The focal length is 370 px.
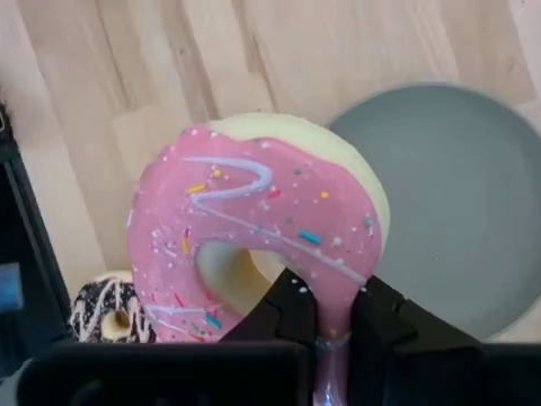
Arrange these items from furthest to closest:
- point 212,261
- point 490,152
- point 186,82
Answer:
1. point 186,82
2. point 490,152
3. point 212,261

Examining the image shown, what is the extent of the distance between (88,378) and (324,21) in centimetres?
29.8

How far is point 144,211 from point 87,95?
271mm

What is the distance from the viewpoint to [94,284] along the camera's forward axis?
0.982 ft

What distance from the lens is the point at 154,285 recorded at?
0.333ft

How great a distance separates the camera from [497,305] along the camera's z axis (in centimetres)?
26.2

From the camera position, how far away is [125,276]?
0.300 m

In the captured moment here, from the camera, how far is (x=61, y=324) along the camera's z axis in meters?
0.339

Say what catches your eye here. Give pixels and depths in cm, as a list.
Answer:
- round grey plate [477,203]: 26.8 cm
- pink-frosted sprinkled toy donut [250,230]: 8.6 cm

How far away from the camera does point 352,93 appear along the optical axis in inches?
11.08

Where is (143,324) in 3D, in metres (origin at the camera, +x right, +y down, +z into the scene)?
(-0.101, 0.097, 0.295)

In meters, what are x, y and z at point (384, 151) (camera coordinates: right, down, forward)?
(0.088, -0.039, 0.277)

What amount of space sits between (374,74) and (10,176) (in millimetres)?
329

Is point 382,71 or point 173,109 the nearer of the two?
point 382,71

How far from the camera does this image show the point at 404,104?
274 millimetres

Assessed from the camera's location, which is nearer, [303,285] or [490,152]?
[303,285]

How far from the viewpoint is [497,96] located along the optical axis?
0.869ft

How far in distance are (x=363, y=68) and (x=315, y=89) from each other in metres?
0.040
